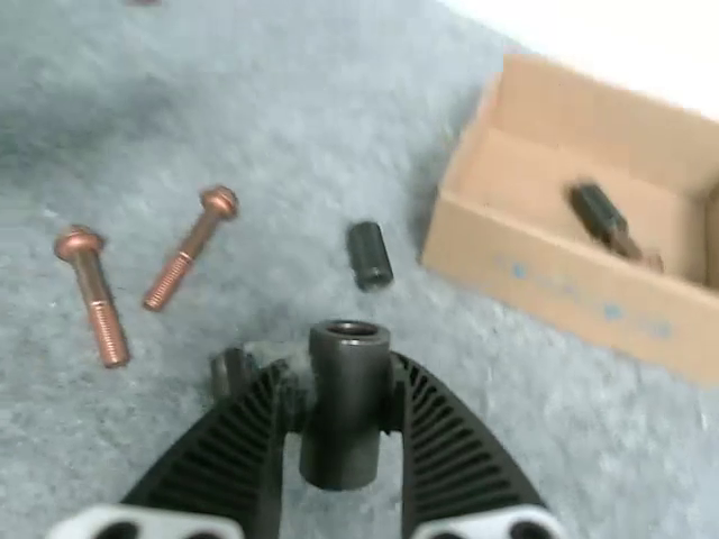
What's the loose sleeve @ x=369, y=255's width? 0.7 in
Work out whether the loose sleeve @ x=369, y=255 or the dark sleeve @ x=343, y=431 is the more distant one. the loose sleeve
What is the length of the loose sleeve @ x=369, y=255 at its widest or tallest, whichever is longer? 1.4 in
